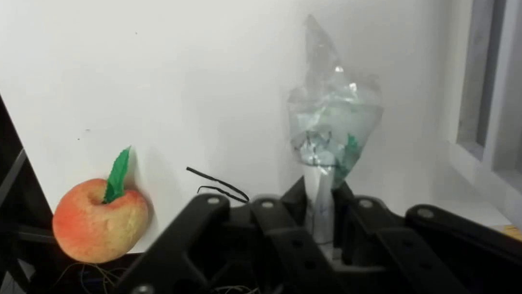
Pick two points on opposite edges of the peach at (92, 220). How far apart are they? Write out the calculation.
Physical span ≈ 7.5 cm
Edge pixels: (56, 208), (141, 237)
Apparent span = √((141 - 56)² + (237 - 208)²) = 90 px
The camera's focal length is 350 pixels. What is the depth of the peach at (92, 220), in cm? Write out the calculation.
Distance from the camera = focal length × physical span / apparent span = 350 × 7.5 / 90 = 29.2 cm
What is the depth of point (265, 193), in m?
0.324
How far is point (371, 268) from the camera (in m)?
0.098
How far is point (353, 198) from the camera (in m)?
0.134
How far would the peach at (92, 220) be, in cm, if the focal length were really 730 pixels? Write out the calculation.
Distance from the camera = focal length × physical span / apparent span = 730 × 7.5 / 90 = 60.8 cm
